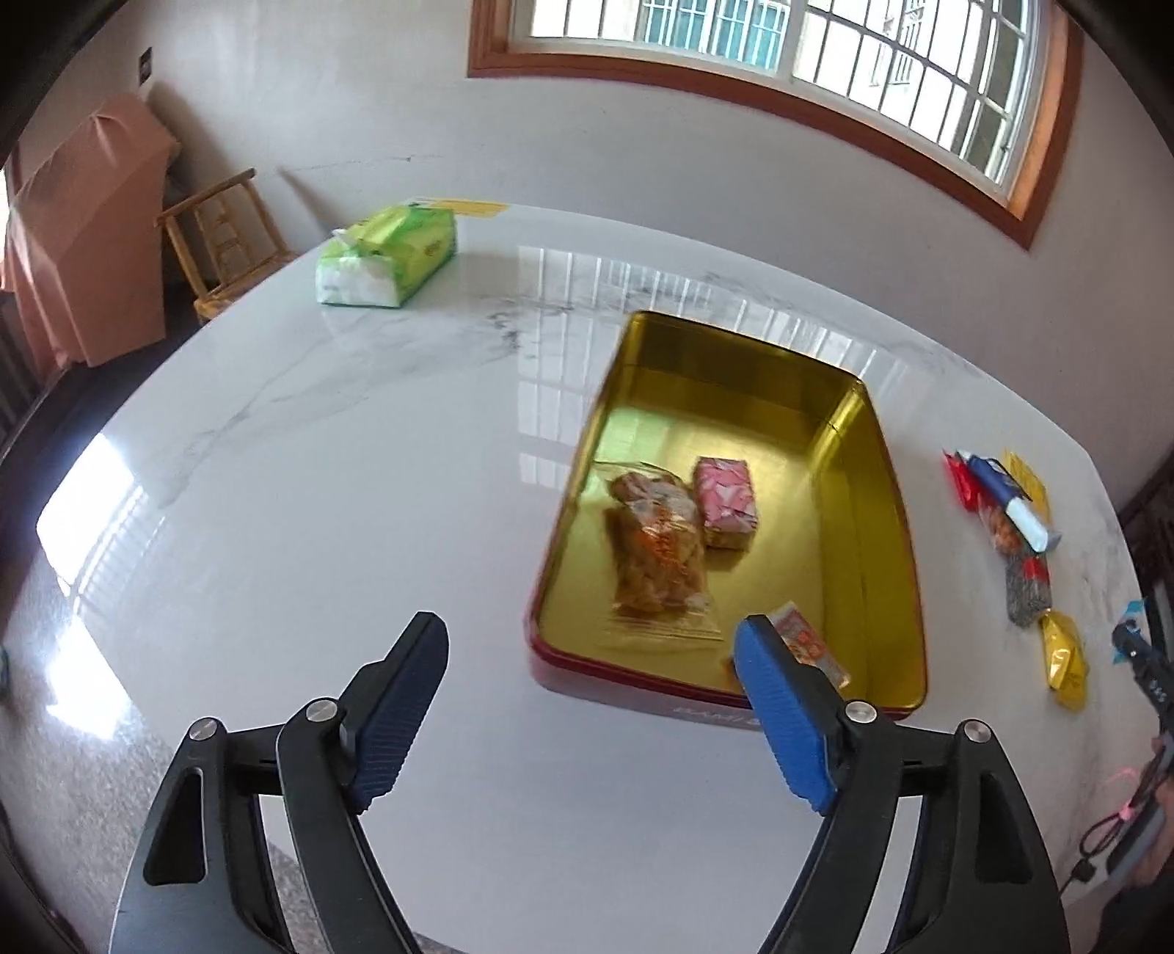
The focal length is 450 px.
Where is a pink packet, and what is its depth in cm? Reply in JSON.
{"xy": [726, 500], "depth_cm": 22.4}
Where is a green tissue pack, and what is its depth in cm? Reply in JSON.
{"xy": [388, 253], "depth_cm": 32.5}
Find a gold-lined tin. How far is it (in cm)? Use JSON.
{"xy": [877, 514], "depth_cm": 22.8}
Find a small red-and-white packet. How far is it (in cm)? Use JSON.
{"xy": [811, 646], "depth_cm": 17.9}
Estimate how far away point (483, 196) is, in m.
1.012
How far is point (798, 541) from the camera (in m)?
0.245
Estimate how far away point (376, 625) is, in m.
0.191
